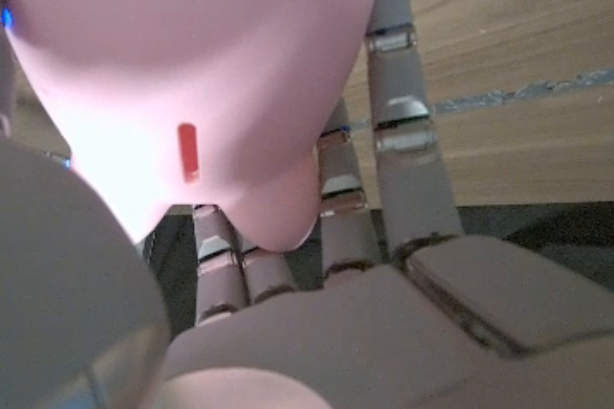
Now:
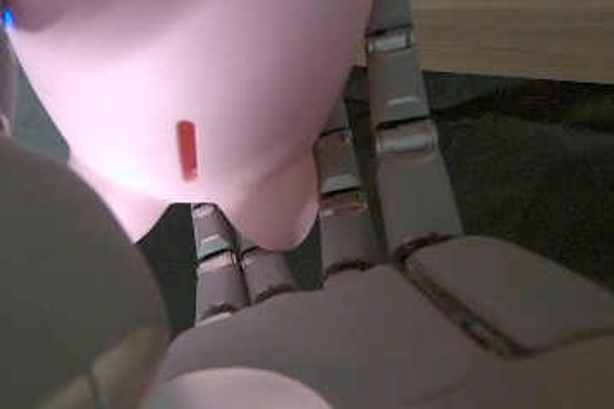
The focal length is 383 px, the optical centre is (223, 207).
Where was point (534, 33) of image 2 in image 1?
[580, 165]
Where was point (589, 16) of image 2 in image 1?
out of view
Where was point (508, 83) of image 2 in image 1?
[558, 208]
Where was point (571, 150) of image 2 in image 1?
out of view
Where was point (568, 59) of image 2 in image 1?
out of view
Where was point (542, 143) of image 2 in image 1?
out of view
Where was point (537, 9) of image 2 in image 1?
[581, 145]
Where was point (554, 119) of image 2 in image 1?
out of view
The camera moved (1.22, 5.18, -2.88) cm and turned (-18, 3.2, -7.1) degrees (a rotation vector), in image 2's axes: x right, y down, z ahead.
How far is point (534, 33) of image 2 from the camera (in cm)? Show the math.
In image 1: (580, 165)
Lens distortion: small, but non-square pixels can throw off triangulation
Depth ≈ 37.9 cm
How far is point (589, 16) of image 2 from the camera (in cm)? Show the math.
In image 1: out of view, so can't triangulate
Depth ≈ 33.1 cm
